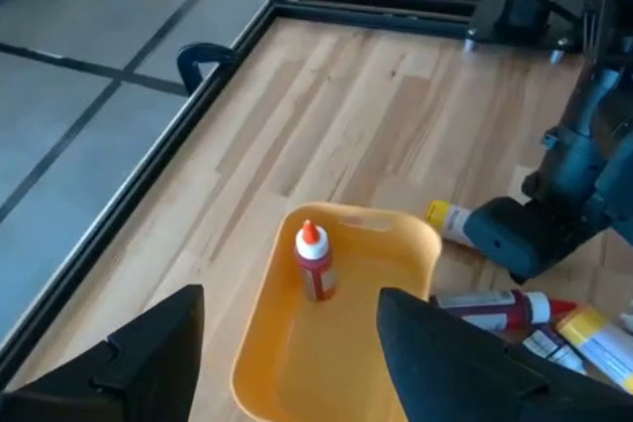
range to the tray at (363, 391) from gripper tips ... 0.32 meters
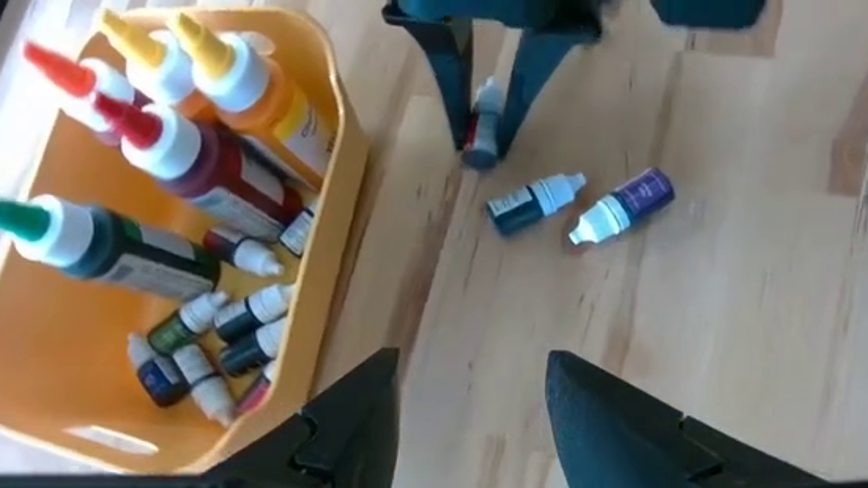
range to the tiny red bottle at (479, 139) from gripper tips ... 0.17 meters
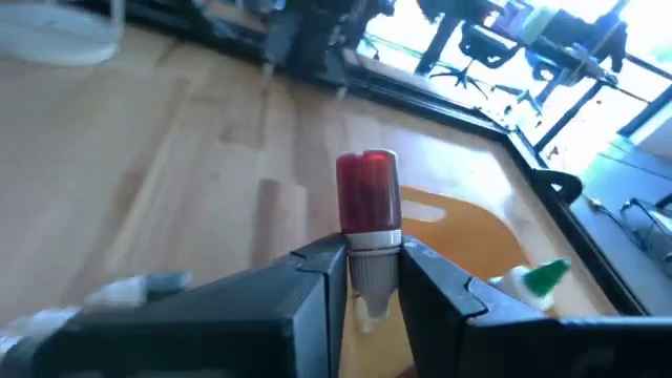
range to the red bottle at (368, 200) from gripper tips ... 0.02 meters
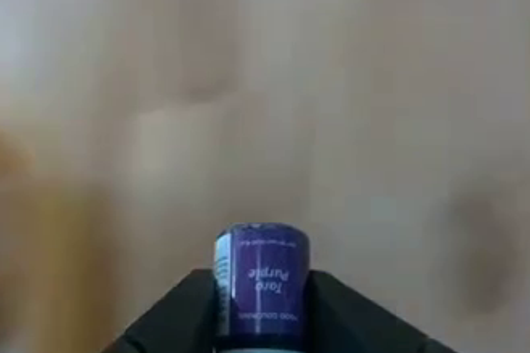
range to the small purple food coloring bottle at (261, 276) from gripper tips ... 0.02 meters
